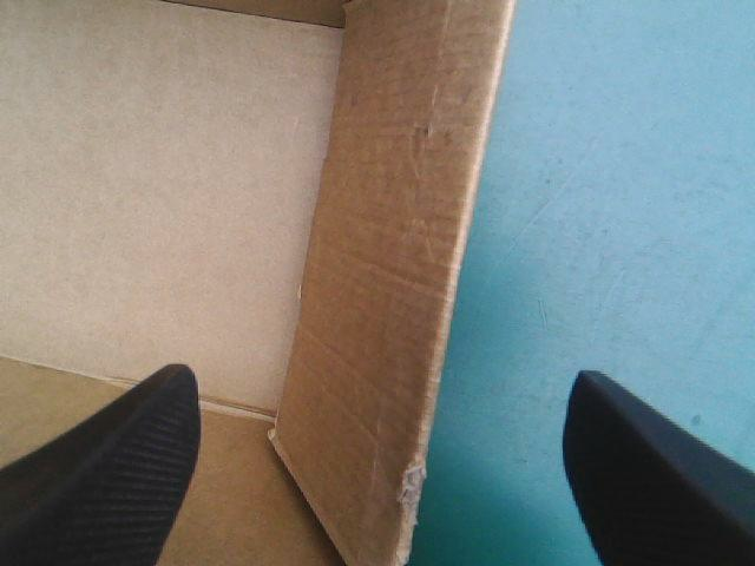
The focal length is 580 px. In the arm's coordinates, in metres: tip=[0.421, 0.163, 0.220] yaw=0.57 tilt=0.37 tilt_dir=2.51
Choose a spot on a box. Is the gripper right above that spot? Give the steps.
Box: at (383, 271)
Where the gripper would land: (396, 377)
Error right in the image ≈ -0.007 m
Error up in the image ≈ 0.026 m
Image right, in the arm's axes = (cos(yaw), sin(yaw)) = (cos(0.57), sin(0.57)) = (0.842, 0.540)
Image up, in the arm's axes = (-sin(yaw), cos(yaw)) = (-0.540, 0.842)
Move = error right * image right + error up * image up = -0.007 * (0.842, 0.540) + 0.026 * (-0.540, 0.842) = (-0.020, 0.018) m
New position = tip + move = (0.421, 0.163) + (-0.020, 0.018) = (0.401, 0.181) m
Length of the move = sqrt((-0.020)^2 + 0.018^2) = 0.027 m
Lined up (within 0.02 m)? 0.027 >= 0.02, so no
